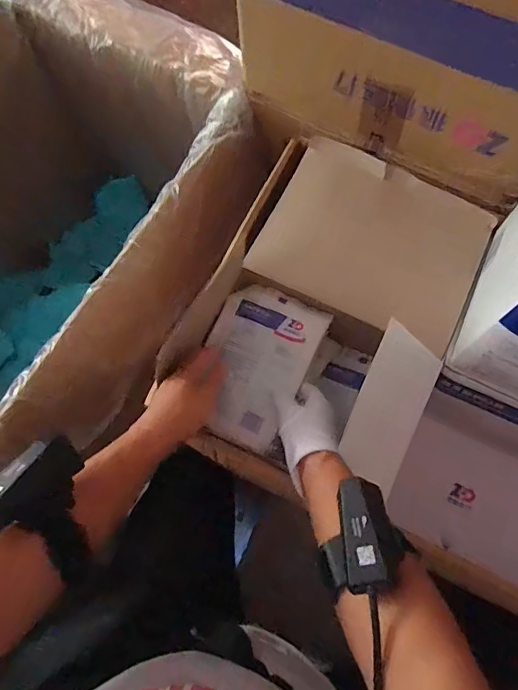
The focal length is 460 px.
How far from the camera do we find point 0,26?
704mm

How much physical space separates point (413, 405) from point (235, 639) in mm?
279

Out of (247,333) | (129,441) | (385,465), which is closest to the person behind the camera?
(129,441)

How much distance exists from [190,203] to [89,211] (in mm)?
516

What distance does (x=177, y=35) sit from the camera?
67.3 centimetres

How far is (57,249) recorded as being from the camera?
1019 mm

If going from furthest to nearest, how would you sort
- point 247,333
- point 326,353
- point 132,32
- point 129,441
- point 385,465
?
point 132,32
point 326,353
point 247,333
point 385,465
point 129,441

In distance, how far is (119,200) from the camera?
106.2 cm

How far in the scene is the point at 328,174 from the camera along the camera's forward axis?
545mm

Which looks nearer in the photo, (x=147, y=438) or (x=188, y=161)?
(x=147, y=438)

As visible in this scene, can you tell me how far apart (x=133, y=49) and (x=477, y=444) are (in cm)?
79.2

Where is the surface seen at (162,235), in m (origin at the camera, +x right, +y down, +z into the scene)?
(-0.122, -0.143, 0.593)

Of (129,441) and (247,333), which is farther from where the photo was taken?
(247,333)

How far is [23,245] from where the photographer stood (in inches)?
36.88

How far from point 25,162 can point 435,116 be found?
0.722m

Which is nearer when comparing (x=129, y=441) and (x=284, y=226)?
(x=129, y=441)

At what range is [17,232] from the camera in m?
0.912

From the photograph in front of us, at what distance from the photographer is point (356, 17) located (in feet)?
1.561

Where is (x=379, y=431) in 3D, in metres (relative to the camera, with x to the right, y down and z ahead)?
(0.123, 0.087, 0.459)

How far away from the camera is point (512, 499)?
0.670m

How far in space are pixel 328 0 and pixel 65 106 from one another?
584 mm

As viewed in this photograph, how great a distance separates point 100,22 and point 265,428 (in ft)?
2.105

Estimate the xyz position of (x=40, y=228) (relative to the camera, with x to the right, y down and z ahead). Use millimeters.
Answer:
(-446, -241, 957)
